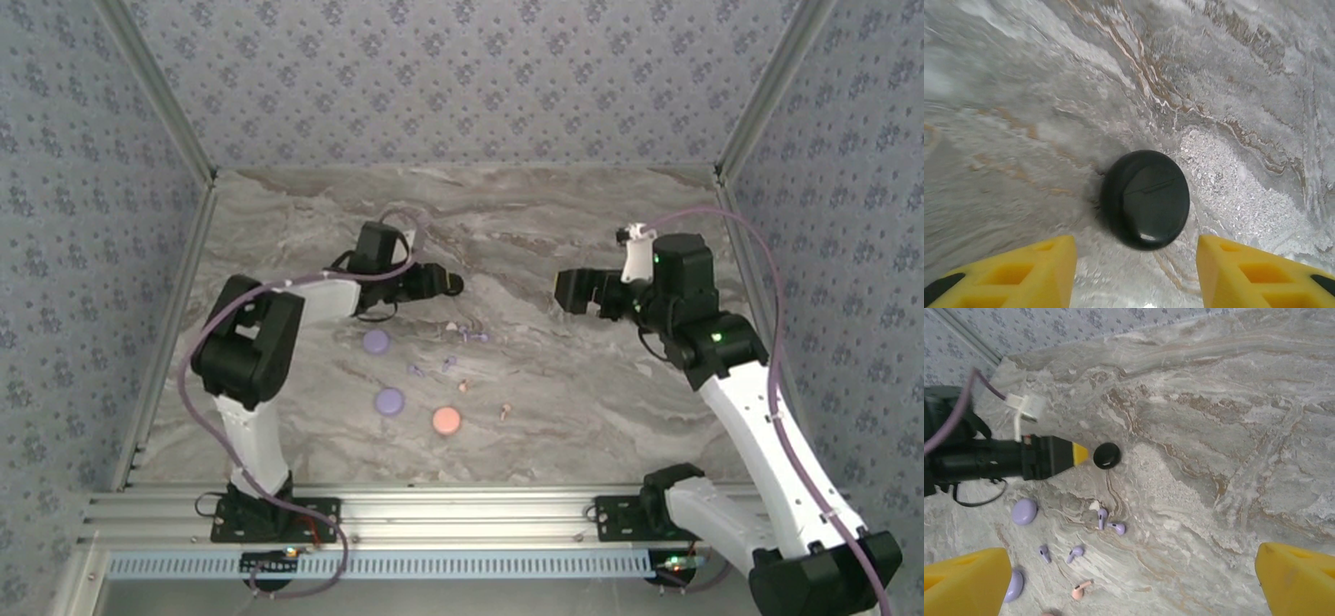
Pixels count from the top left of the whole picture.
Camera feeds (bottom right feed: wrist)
**Is the lavender earbuds at (1102, 516) to the gripper's left or to its right?**
The answer is left.

